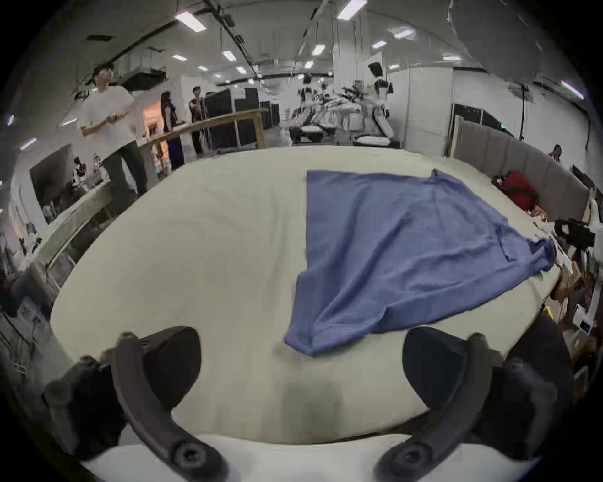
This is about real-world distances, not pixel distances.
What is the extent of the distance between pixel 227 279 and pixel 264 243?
0.084 meters

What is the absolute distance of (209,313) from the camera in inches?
7.41

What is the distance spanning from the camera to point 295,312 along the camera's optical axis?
0.186 m

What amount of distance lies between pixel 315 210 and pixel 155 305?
327mm

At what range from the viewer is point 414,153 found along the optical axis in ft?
3.010

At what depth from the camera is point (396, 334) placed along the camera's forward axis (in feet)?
0.517

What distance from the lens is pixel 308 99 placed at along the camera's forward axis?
276.6cm

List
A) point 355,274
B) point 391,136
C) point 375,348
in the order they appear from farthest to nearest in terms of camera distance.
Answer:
point 391,136, point 355,274, point 375,348

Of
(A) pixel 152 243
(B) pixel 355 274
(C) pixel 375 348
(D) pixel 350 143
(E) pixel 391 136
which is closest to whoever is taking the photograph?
(C) pixel 375 348

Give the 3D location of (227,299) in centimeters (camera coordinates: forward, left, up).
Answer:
(20.4, 9.3, -7.3)

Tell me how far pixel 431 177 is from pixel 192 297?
2.349ft

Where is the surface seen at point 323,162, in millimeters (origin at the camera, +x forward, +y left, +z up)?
(649, -83, 311)

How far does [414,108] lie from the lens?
2.158 meters

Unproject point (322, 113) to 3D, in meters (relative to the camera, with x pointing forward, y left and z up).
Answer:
(3.891, -0.552, 3.389)

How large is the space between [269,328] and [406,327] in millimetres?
155

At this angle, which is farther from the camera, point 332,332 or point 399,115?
point 399,115

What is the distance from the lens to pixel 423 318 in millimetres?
168

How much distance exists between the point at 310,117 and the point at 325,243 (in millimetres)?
4003

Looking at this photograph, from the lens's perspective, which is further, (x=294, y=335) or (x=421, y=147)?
(x=421, y=147)

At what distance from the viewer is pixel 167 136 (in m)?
1.276

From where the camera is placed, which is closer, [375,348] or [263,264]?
[375,348]

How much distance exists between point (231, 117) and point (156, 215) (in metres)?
1.447

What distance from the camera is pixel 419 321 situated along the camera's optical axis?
0.548ft
